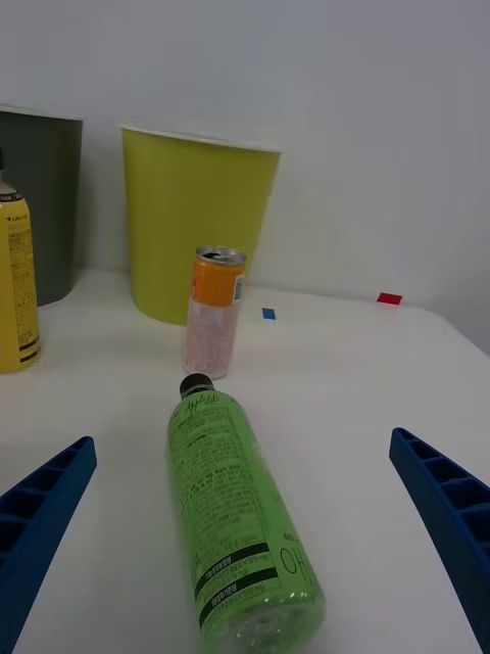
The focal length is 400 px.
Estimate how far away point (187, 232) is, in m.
0.471
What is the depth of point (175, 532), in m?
0.269
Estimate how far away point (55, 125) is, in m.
0.432
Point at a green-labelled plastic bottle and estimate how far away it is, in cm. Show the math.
Position in the image: (234, 510)
Opposite edges: (180, 526), (284, 505)
Span in pixels = √((284 − 180)² + (526 − 505)²) = 106 px
Actual span ≈ 6.3 cm
Depth = focal length × actual span / span in pixels = 400 × 6.3 / 106 = 23.8 cm
